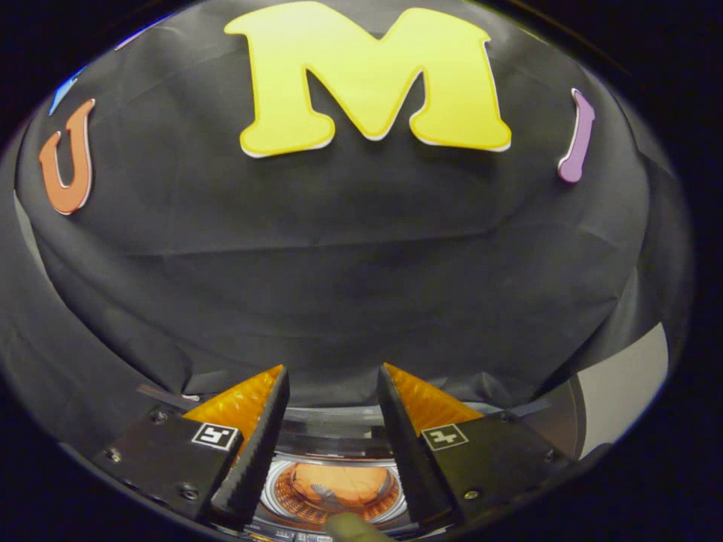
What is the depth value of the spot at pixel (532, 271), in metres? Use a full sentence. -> The z-distance from the camera to the spot at pixel (532, 271) is 0.499 metres.
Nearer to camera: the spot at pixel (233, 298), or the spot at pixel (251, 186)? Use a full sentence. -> Of the two, the spot at pixel (233, 298) and the spot at pixel (251, 186), the one nearest the camera is the spot at pixel (251, 186).
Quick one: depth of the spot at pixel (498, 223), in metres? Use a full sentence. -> The estimated depth of the spot at pixel (498, 223) from the camera is 0.385 metres.
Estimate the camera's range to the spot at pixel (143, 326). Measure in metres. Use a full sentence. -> The scene depth at the spot at pixel (143, 326) is 0.508 metres.
